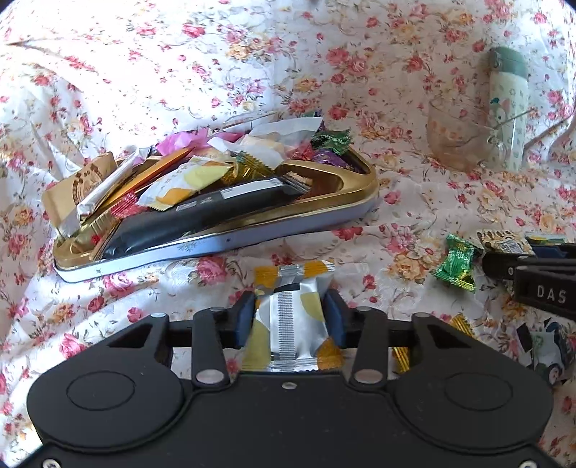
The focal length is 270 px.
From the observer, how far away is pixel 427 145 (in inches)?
12.69

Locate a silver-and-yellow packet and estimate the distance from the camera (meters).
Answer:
(290, 320), 0.126 meters

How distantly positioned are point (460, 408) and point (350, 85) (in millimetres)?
356

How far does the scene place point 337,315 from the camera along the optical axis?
10.8 cm

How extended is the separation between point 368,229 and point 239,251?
9.8cm

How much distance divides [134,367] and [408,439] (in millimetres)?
68

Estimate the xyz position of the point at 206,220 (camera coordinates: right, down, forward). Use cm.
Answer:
(-4.9, -0.8, 15.2)

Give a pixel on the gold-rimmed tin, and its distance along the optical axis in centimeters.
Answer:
[324,212], 18.6 centimeters

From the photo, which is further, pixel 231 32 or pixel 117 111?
pixel 117 111

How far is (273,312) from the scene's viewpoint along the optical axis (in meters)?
0.13

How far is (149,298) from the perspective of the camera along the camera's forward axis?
0.17m

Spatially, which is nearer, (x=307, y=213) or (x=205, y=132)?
(x=307, y=213)

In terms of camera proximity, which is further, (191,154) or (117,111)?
(117,111)

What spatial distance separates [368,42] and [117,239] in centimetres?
32.6

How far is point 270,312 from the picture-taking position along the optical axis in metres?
0.13

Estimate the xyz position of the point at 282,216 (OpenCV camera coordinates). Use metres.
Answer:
(-0.006, -0.012, 0.180)

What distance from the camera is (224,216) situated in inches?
6.07

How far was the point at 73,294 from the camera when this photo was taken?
0.17 metres

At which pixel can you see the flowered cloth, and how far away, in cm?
(324,43), 25.5 cm

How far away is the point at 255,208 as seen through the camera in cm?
15.8
